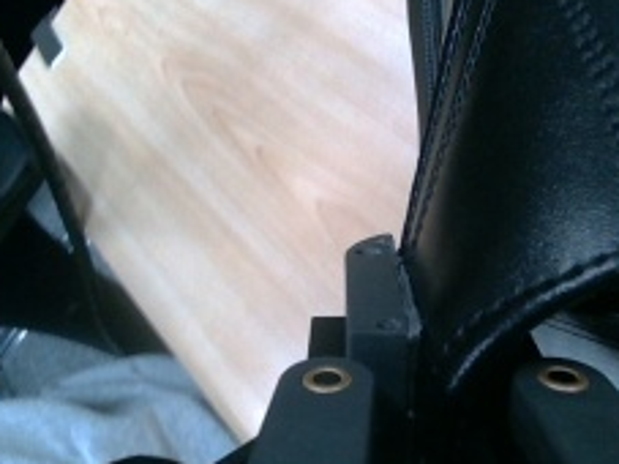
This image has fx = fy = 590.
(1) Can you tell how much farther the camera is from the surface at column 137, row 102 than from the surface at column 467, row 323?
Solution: 14.0 inches.
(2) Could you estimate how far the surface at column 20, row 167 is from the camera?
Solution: 15.5 inches.
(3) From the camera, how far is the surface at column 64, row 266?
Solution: 19.3 inches.
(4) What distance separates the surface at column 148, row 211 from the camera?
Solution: 15.9 inches.
